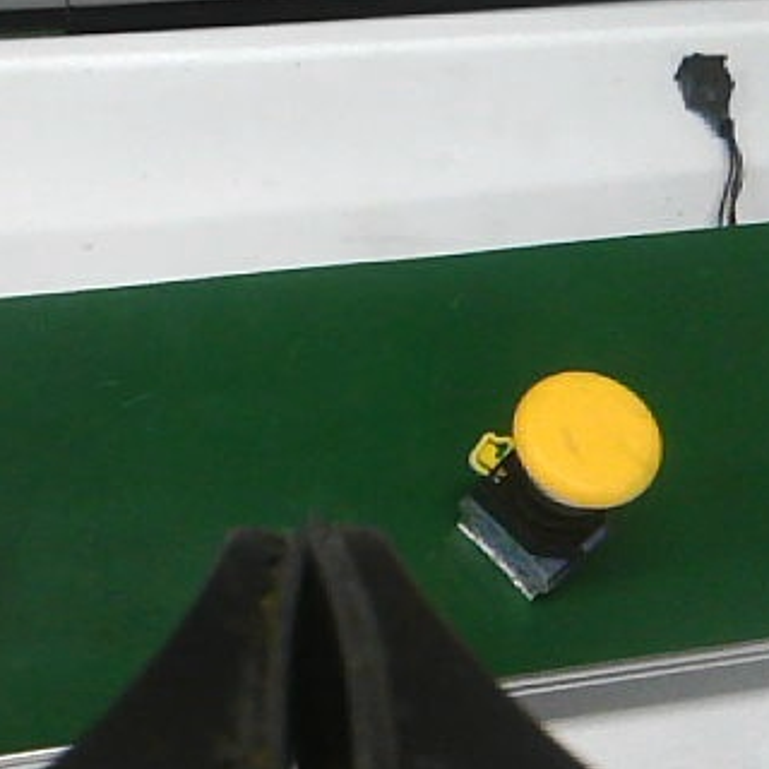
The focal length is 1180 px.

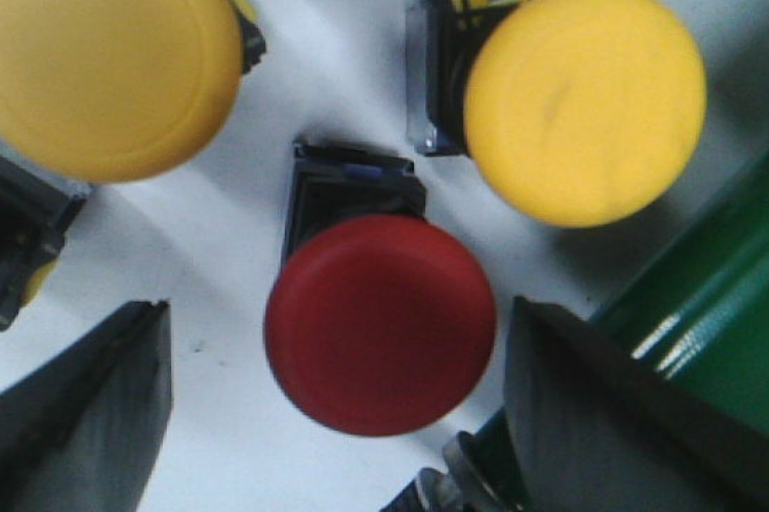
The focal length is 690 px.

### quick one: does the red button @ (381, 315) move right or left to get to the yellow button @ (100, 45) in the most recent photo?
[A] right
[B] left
B

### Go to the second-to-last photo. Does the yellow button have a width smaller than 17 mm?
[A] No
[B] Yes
A

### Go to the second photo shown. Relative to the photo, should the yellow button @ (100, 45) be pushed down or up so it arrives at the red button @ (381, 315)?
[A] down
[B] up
A

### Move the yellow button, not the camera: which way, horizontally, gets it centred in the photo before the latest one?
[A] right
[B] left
B

